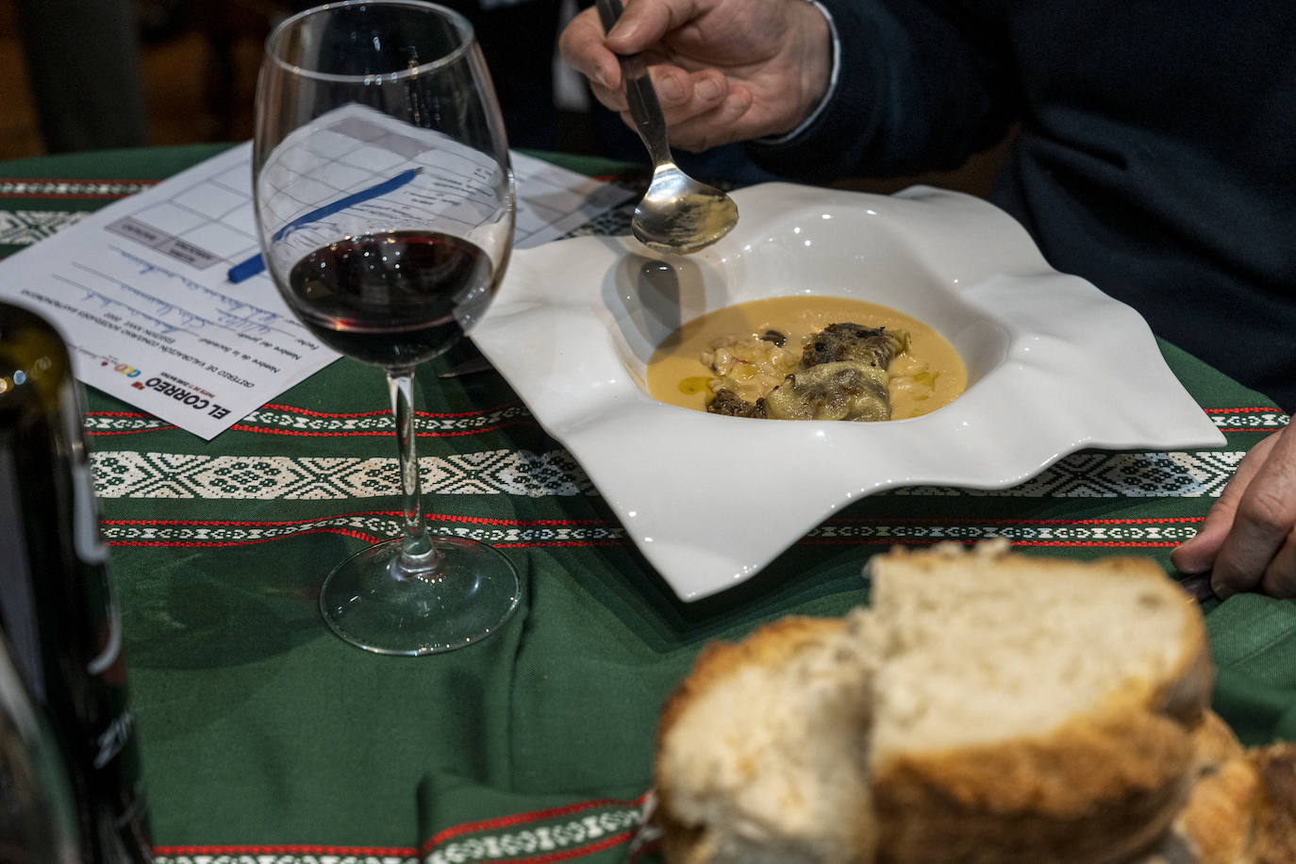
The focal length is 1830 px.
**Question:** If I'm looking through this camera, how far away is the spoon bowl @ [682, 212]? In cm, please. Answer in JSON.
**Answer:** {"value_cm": 83.3}

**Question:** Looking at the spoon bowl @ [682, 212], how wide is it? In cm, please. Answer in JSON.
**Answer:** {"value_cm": 4.6}

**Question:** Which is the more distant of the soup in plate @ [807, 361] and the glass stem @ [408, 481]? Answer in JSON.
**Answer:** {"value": "soup in plate"}

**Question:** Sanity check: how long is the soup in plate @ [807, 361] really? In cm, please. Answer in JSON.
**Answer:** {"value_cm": 13.7}

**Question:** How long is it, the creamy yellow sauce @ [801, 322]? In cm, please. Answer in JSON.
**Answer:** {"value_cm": 13.4}

